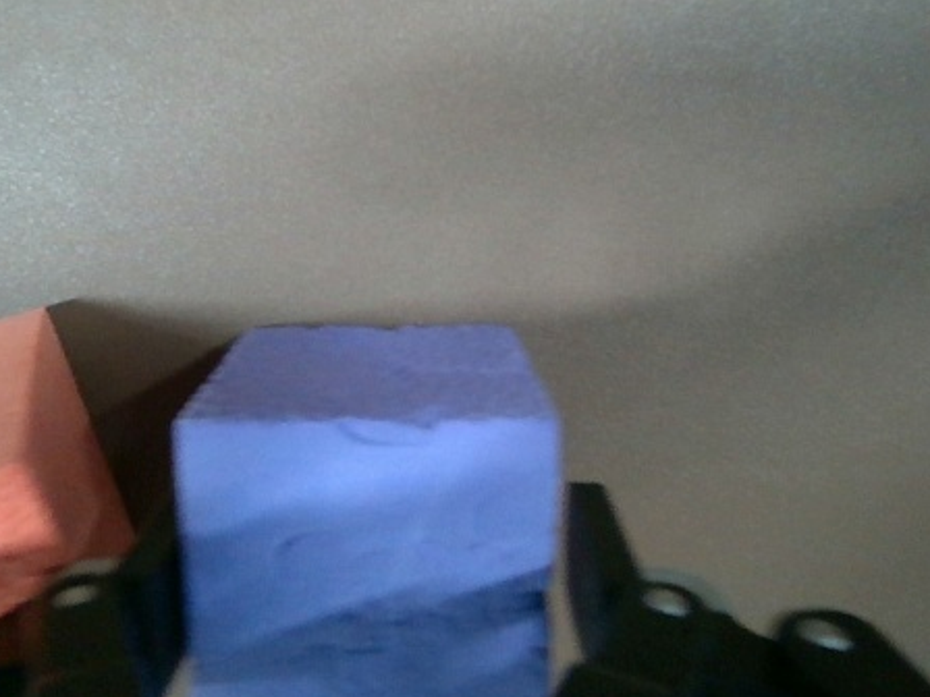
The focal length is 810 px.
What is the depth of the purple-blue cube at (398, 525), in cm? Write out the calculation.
Physical size ≈ 5.6 cm
Edges: (181, 525), (555, 525)
Size in pixels = 555 - 181 = 374 px
Depth = focal length · physical size / size in pixels = 810 · 5.6 / 374 = 12.1 cm
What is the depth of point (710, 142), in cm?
17.6
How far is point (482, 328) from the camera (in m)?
0.18
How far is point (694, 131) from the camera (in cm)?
17.6
